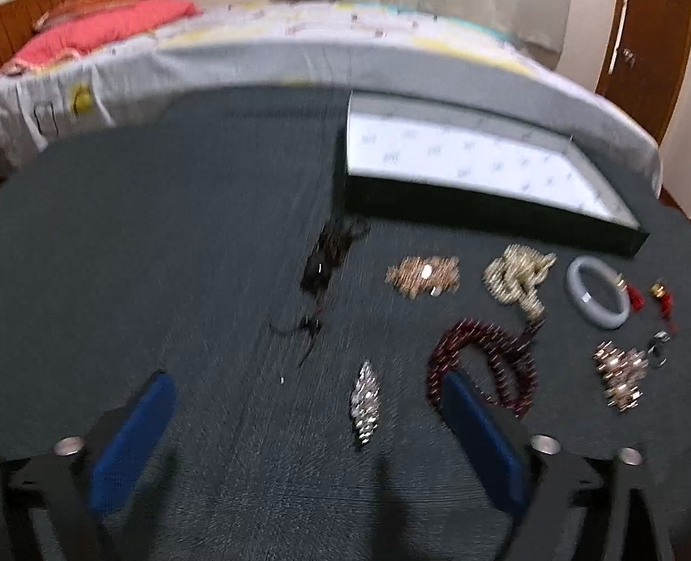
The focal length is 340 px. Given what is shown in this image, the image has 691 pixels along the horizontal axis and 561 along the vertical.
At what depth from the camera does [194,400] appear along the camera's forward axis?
0.511ft

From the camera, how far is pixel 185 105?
461mm

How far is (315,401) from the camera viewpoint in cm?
16.4

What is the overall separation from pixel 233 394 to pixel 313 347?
0.165 feet

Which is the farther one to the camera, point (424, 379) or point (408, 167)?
point (408, 167)

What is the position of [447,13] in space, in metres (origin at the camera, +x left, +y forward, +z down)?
(-0.595, 1.362, -1.420)

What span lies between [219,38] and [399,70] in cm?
37.6

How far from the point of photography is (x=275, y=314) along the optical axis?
0.644ft

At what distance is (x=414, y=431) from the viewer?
157 millimetres

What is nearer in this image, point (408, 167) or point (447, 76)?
point (408, 167)

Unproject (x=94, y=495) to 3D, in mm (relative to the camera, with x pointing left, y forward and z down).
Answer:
(52, 48, 47)

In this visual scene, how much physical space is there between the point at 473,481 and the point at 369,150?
1.003 feet

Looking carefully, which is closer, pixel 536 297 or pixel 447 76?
pixel 536 297

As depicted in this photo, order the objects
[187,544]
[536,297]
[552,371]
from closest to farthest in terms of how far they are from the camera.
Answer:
[187,544] < [552,371] < [536,297]

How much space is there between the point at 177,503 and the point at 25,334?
16.7 centimetres

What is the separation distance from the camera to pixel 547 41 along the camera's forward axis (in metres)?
1.35

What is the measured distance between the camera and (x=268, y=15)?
0.91 meters

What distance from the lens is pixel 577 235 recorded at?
0.874 ft

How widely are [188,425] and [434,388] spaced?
0.13 metres

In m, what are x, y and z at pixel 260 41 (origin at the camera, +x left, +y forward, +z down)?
(0.147, 0.514, -0.450)

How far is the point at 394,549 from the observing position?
4.63 inches

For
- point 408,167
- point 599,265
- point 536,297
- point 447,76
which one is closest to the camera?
point 536,297

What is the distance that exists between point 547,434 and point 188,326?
0.22 meters
